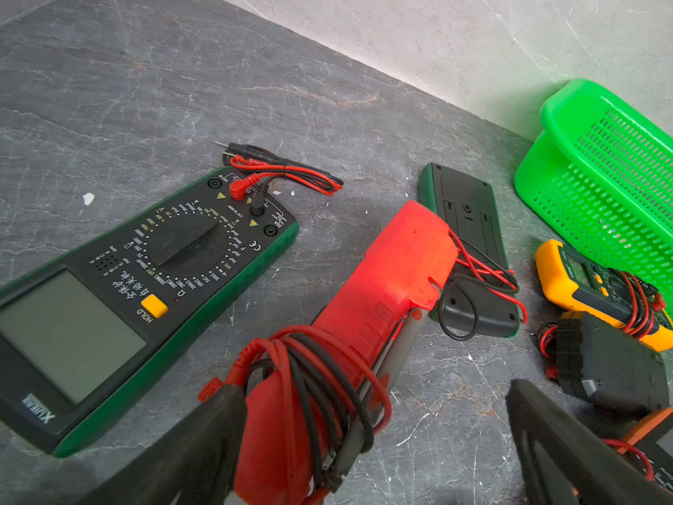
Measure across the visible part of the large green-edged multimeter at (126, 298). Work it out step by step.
Real span ~ 8.3 cm
Opposite edges: (76, 248), (181, 353)
Span in the image = sqrt((181 - 76)**2 + (353 - 248)**2) = 148 px
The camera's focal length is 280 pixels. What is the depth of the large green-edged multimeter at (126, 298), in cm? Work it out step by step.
Distance = focal length * real span / span in the image = 280 * 8.3 / 148 = 15.7 cm
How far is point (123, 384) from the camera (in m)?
0.143
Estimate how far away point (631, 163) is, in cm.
43.7
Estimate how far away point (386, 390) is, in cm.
13.4
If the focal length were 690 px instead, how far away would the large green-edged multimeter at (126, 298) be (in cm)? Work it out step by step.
Distance = focal length * real span / span in the image = 690 * 8.3 / 148 = 38.7 cm
